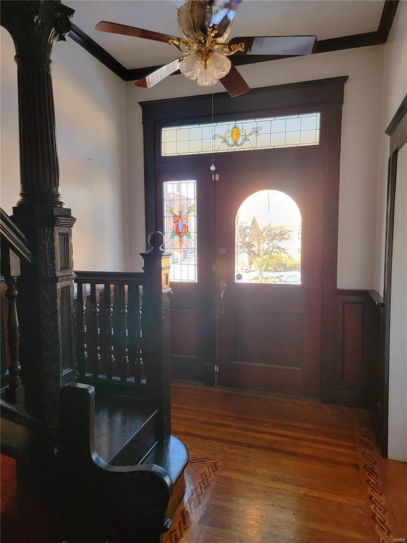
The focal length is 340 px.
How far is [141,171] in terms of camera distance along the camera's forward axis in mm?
3826

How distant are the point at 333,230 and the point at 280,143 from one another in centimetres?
99

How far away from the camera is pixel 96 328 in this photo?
7.72 feet

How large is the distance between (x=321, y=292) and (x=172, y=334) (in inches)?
65.1

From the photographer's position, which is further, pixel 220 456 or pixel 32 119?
pixel 220 456

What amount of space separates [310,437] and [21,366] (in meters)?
2.26

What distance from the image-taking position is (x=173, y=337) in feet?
12.6

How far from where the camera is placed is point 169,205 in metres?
3.78

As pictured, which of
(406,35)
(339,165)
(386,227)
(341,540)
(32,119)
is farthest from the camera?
(339,165)

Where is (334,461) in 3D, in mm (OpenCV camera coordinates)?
(932, 1345, 2447)

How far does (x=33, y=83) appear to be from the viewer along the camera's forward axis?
1443 millimetres

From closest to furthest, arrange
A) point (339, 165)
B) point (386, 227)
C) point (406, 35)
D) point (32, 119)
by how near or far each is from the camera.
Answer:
point (32, 119) < point (406, 35) < point (386, 227) < point (339, 165)

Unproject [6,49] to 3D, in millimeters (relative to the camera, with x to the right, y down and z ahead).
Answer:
(-1327, -1492, 2318)

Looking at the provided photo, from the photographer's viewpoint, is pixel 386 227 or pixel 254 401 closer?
pixel 386 227

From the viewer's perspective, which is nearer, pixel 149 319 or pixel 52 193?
pixel 52 193

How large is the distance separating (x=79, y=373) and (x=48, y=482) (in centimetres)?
91

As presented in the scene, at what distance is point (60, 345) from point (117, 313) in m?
0.83

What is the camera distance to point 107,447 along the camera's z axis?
5.77 ft

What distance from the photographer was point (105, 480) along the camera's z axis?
60.0 inches

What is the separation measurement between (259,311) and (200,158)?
1699 mm

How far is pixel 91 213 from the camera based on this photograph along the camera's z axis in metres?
3.25

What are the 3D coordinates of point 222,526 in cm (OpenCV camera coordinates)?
(11, 140, 190)

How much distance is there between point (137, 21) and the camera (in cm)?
285
